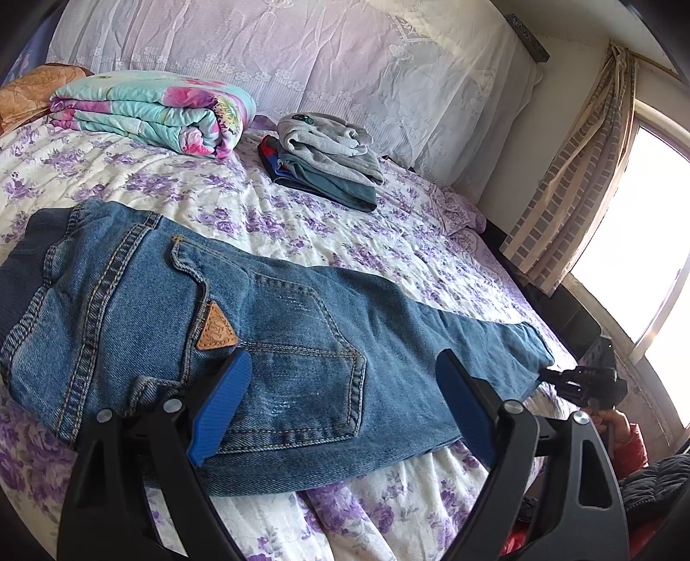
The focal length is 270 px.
- closer one (the spot at (368, 72), the spot at (165, 152)): The spot at (165, 152).
- camera depth of the spot at (327, 308): 18 cm.
- dist the spot at (368, 72) to the spot at (152, 280): 90 cm.
- the spot at (472, 139) camera range: 89 cm.
- the spot at (241, 337) depth (from camera): 12 cm.
- the spot at (152, 280) z distance from camera: 9 cm.
